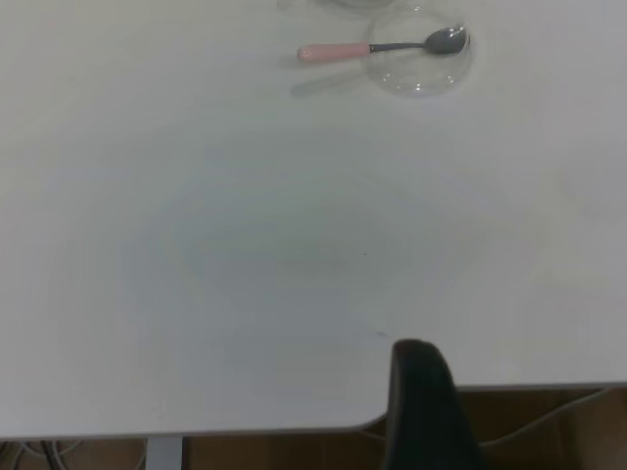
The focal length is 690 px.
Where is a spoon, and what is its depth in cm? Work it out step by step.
Position in the image: (447, 40)
Edges: (303, 60), (467, 38)
Apparent size = √((467 − 303)² + (60 − 38)²) = 165 px
Actual size ≈ 13.2 cm
Depth = focal length × actual size / apparent size = 690 × 13.2 / 165 = 55.2 cm
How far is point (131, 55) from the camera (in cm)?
57.7
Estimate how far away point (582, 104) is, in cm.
54.2
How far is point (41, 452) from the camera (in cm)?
125.4
